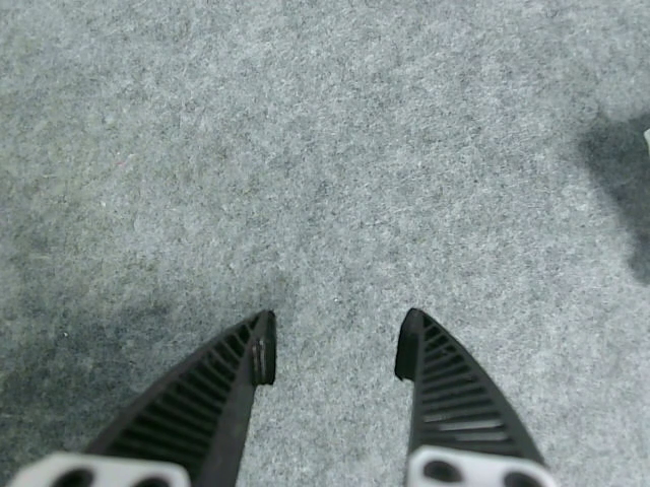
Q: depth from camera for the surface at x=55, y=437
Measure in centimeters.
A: 18.2 cm
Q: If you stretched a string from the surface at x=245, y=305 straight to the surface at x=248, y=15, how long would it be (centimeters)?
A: 13.4 cm
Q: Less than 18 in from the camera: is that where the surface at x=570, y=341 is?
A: yep
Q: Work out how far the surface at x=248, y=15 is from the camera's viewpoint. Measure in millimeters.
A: 216 mm
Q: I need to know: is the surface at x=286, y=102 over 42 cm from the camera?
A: nope
